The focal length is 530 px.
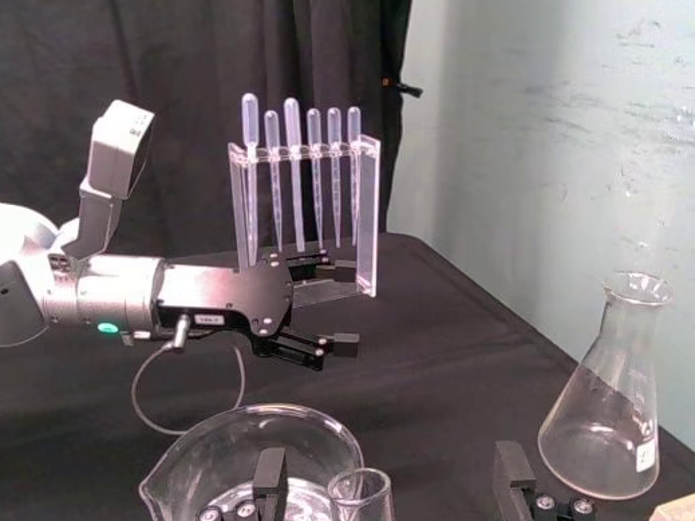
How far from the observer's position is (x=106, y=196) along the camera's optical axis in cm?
31.3

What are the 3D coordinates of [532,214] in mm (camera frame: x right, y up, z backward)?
(348, 85, -988)

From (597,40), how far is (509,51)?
9.12 inches

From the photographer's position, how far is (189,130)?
116.3 centimetres

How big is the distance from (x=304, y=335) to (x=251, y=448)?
0.11 m

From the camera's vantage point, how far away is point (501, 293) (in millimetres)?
1127

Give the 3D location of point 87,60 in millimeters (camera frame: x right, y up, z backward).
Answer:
(-528, 405, -1090)

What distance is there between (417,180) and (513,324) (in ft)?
3.08

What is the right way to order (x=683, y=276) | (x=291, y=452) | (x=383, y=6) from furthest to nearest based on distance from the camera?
(x=383, y=6), (x=683, y=276), (x=291, y=452)

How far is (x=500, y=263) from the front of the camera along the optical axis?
1.12 meters

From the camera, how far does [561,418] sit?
373 millimetres

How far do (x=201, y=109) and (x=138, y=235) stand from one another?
1.085ft

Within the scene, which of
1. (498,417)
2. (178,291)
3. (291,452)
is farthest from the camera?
(498,417)

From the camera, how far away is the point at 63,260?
1.171 feet

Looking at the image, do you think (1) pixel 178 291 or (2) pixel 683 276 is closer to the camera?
(1) pixel 178 291

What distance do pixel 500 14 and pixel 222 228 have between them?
2.450ft

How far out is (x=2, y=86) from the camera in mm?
1093

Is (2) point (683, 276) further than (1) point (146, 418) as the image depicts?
Yes

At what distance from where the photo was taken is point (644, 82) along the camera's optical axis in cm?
71.0

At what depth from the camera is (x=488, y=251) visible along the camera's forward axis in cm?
116.3

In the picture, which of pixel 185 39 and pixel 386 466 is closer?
pixel 386 466

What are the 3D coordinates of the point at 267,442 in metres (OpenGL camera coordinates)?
(-0.043, -0.099, -0.283)

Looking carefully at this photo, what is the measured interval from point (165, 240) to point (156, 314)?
92.0 centimetres
